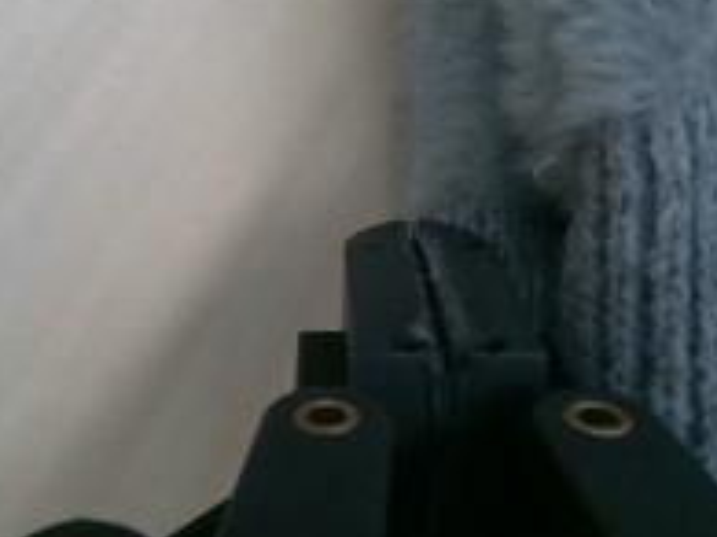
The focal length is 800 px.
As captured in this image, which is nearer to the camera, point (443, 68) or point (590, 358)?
point (590, 358)

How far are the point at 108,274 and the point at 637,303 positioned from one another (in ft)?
0.27

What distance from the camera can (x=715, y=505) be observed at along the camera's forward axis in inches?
2.56

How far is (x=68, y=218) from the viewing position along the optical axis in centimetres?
13.0

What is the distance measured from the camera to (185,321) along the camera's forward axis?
13.1 centimetres

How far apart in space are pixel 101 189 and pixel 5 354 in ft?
0.10

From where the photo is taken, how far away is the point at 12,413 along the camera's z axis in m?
0.12

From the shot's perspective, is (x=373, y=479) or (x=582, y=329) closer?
(x=373, y=479)

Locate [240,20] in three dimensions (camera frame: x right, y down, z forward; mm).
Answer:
(-22, -46, 146)

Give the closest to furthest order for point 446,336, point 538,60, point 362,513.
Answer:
1. point 362,513
2. point 446,336
3. point 538,60

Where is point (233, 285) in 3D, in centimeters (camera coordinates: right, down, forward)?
(-2.1, 0.3, 13.4)

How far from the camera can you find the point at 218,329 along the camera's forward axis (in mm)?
132

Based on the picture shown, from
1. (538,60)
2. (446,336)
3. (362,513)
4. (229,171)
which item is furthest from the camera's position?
(229,171)

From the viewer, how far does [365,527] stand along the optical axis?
0.206 feet

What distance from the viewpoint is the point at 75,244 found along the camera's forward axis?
0.13m

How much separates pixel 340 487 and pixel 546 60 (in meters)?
0.07

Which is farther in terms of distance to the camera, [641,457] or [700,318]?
[700,318]

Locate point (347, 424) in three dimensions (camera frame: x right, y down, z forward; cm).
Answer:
(-0.1, 1.4, 7.4)

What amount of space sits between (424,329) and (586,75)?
45 mm

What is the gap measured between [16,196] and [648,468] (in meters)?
0.10

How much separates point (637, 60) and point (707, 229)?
0.03 meters

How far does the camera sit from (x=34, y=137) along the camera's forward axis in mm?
131

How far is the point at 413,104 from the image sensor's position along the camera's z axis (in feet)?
0.46
